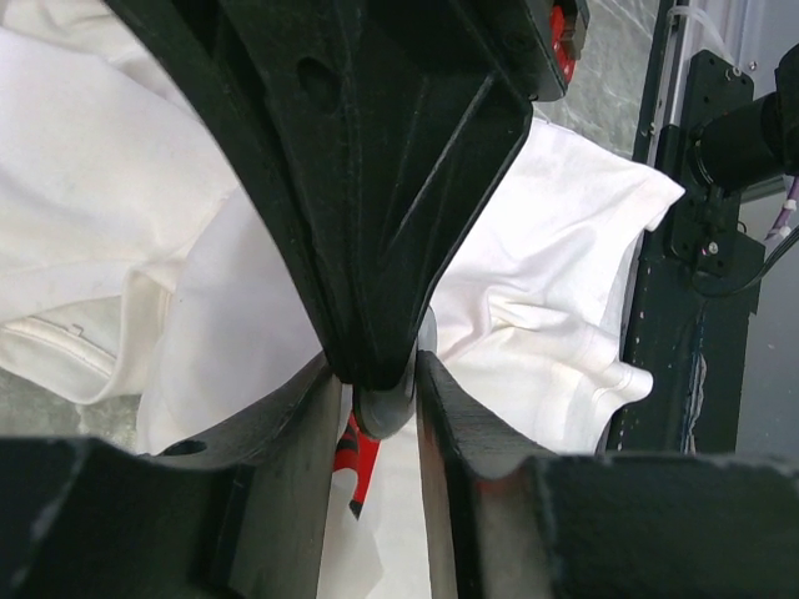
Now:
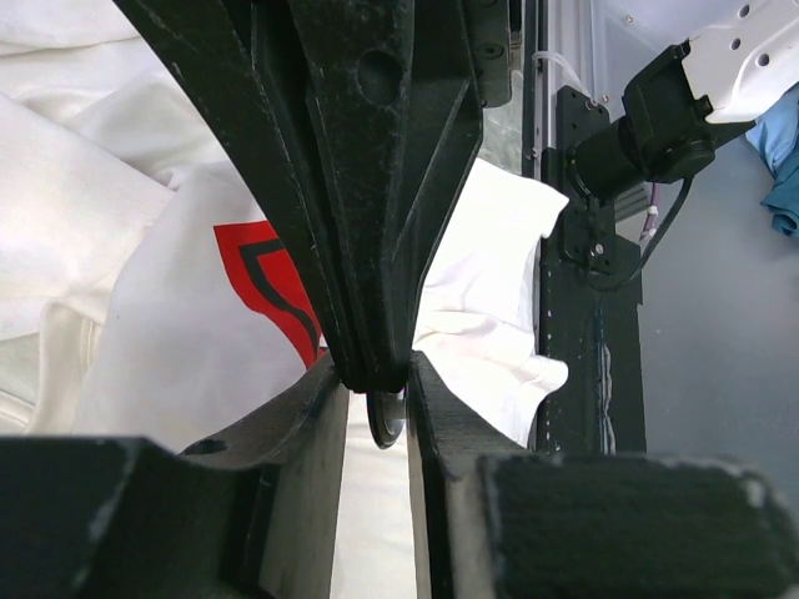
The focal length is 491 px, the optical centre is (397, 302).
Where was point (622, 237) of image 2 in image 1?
[744, 235]
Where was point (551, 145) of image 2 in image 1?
[673, 121]
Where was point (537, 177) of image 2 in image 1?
[651, 159]
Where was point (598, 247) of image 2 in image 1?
[712, 246]
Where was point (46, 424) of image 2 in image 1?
[125, 381]
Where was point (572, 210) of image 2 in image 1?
[687, 200]
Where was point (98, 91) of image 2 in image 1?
hidden
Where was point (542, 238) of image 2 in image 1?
[646, 231]
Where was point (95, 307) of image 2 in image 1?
[170, 278]
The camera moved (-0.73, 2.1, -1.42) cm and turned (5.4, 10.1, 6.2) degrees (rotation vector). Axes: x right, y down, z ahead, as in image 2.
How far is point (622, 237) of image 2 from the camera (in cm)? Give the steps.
Match in image 1: (744, 235)
Lens distortion: small
With the camera's turn undone = (744, 235) rotated by (-5.4, -10.1, -6.2) degrees = (619, 257)
Shift in y = 257 - 237 = 20 px
Pixels from centre = 257 - 302 = -45 px
Depth = (focal length · move down - pixels from centre · move ahead) / shift = (491 · 2.1 - (-45) · (-1.42)) / 20 = (1031.1 - 63.9) / 20 = 967.2 / 20 = 48.4 cm
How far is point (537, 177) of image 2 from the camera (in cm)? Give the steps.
Match in image 1: (651, 159)
Lens distortion: small
With the camera's turn undone = (651, 159) rotated by (-5.4, -10.1, -6.2) degrees = (533, 196)
Shift in y = 196 - 177 = 19 px
Pixels from centre = 196 - 302 = -106 px
Depth = (focal length · move down - pixels from centre · move ahead) / shift = (491 · 2.1 - (-106) · (-1.42)) / 19 = (1031.1 - 150.52) / 19 = 880.58 / 19 = 46.3 cm
